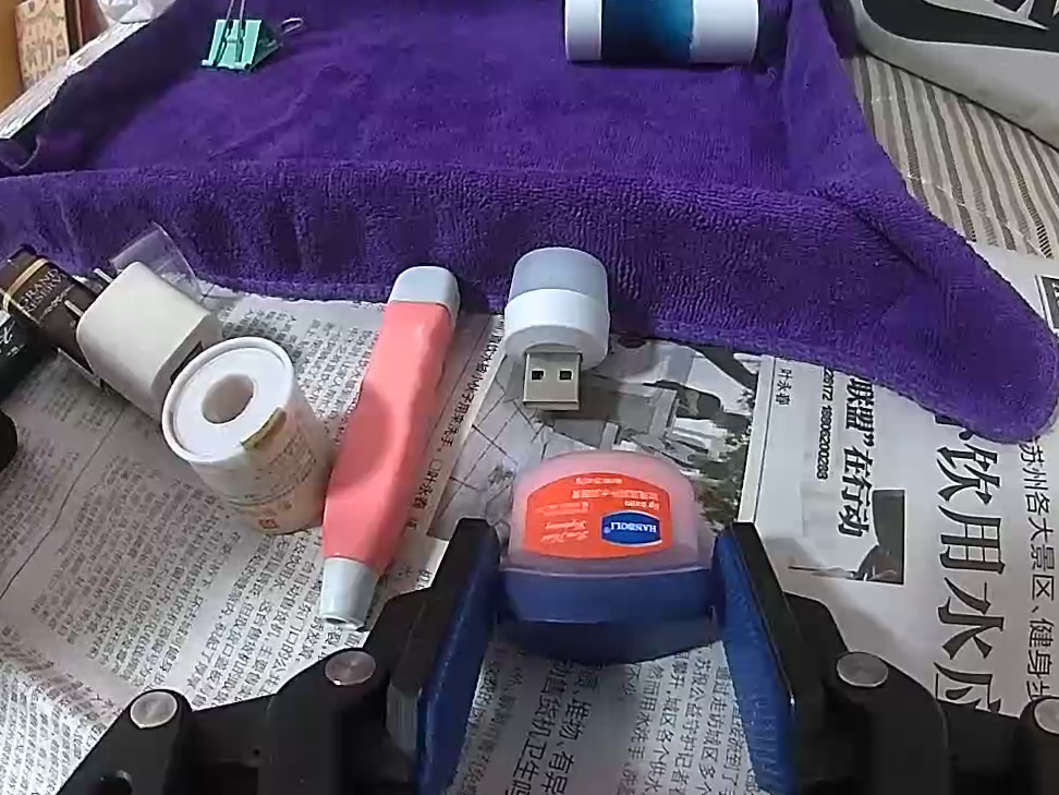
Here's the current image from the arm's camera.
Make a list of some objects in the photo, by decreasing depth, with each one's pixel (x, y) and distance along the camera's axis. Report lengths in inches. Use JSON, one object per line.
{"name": "white USB light", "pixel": [557, 323], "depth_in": 5.4}
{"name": "white paper roll", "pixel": [136, 336], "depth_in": 5.0}
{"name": "pink tube", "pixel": [376, 472], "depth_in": 4.9}
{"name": "white paper roll", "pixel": [238, 413], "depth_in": 4.6}

